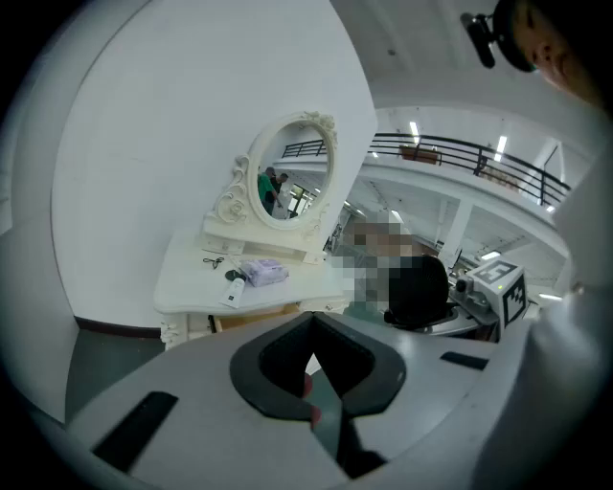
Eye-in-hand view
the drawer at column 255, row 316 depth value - 499 millimeters
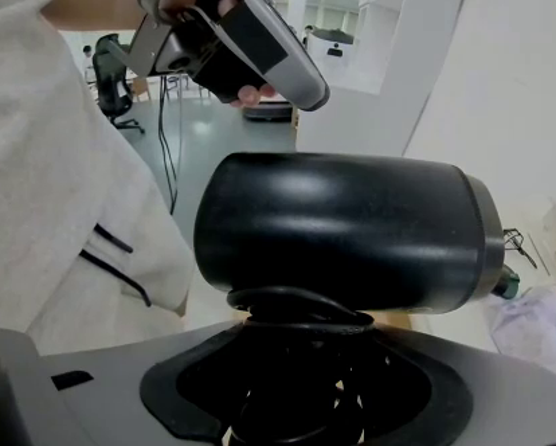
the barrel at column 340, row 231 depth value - 74 millimeters
